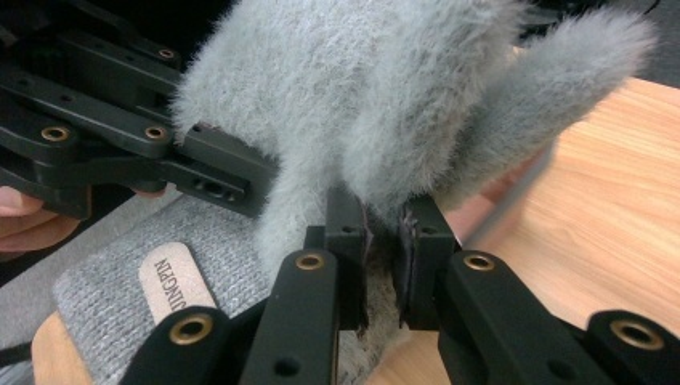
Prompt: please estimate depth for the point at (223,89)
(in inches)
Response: The depth is 4.7 in.

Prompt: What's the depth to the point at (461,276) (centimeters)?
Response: Roughly 6.6 cm from the viewpoint.

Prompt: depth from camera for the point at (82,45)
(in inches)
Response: It's 4.7 in away.

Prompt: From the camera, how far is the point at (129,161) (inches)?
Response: 4.0 in.

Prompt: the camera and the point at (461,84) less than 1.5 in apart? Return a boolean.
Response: false

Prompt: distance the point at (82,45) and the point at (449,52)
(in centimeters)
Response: 12.1 cm

